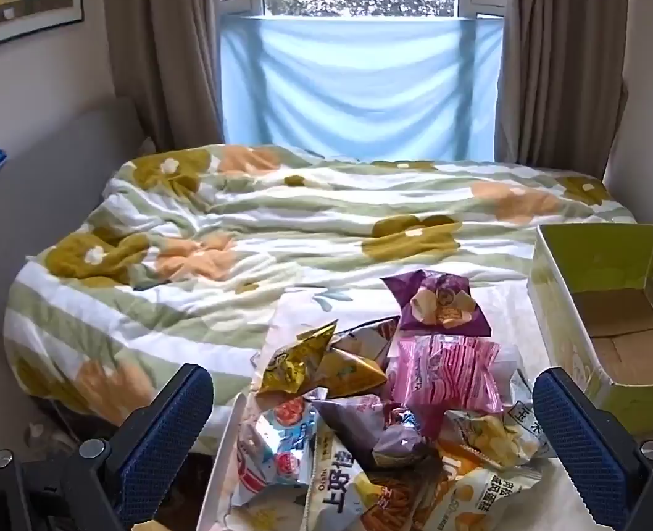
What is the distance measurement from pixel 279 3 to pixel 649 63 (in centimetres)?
145.2

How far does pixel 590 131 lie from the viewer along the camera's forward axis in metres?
1.215

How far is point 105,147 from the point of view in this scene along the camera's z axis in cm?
127.3

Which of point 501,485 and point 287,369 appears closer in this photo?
point 501,485

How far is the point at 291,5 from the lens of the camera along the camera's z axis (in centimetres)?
131.7

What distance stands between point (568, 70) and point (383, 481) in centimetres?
153.6

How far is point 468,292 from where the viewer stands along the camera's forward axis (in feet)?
1.686

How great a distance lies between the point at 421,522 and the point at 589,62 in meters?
1.532

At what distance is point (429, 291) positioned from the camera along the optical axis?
0.501m

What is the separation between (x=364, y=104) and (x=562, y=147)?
86.3cm

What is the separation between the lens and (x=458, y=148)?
1495 millimetres

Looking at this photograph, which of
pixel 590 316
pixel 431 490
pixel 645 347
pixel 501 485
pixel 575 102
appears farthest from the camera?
pixel 575 102

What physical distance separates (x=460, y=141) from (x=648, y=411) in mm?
1419

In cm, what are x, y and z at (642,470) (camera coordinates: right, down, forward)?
(6.8, 4.7, 5.3)

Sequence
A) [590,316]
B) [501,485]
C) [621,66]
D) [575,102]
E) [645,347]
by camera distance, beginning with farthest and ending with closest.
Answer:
[575,102]
[621,66]
[590,316]
[645,347]
[501,485]

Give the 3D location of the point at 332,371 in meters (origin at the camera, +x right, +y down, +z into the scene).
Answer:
(0.006, 0.119, 0.419)

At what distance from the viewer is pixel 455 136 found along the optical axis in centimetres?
146.9

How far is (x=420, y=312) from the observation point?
1.597 feet

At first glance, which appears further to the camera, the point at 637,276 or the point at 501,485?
the point at 637,276

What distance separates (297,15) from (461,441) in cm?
159.5

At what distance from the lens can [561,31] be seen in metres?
0.992

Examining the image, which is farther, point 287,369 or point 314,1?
point 314,1

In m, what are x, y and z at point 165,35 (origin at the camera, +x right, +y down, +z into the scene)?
(-0.660, -0.880, 1.194)
